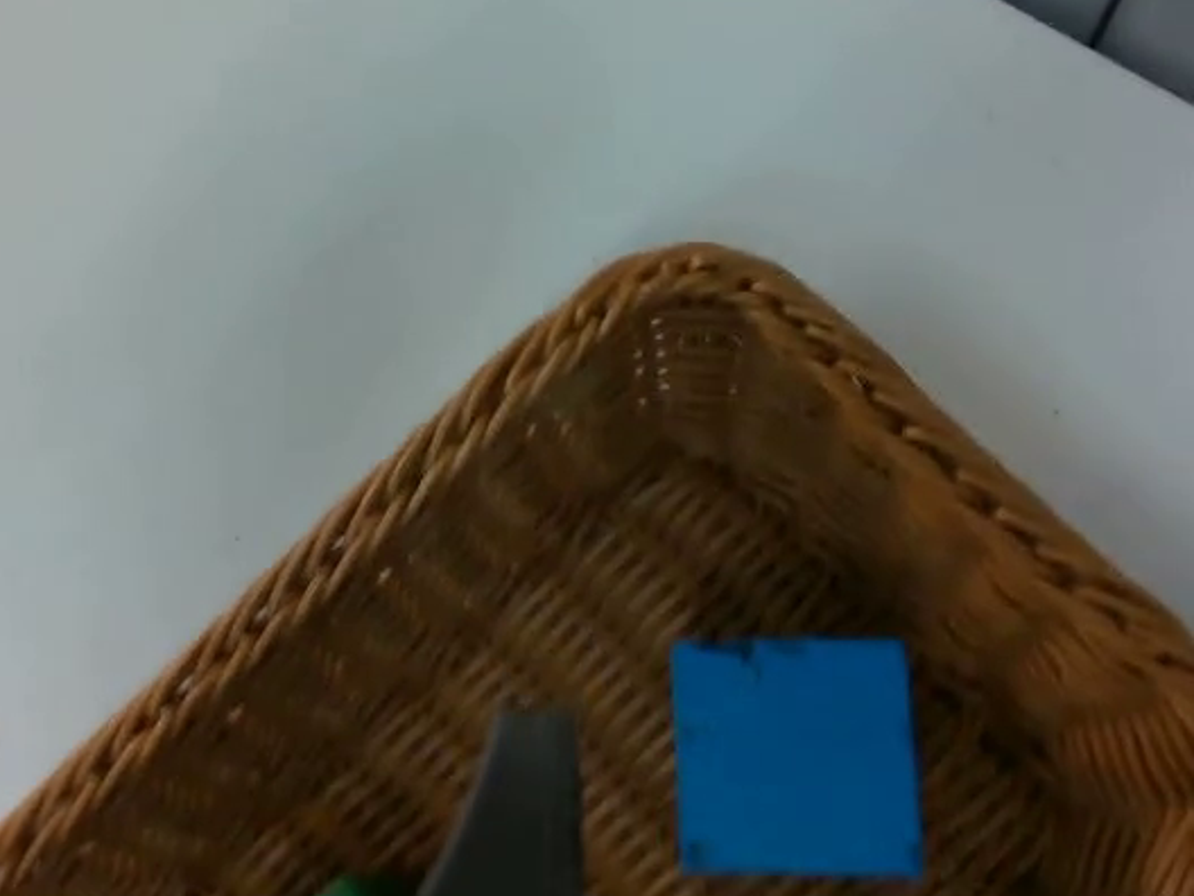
<question>In terms of width, is the blue cube at column 794, row 727 larger than 30 mm?
[A] Yes
[B] No</question>
<answer>A</answer>
<question>Compared to the basket at column 688, row 455, is the blue cube at column 794, row 727 down or up on screen?
[A] down
[B] up</question>
<answer>A</answer>
<question>State which way the blue cube at column 794, row 727 must move sideways for it to be horizontally centred in the photo.
[A] left
[B] right</question>
<answer>A</answer>
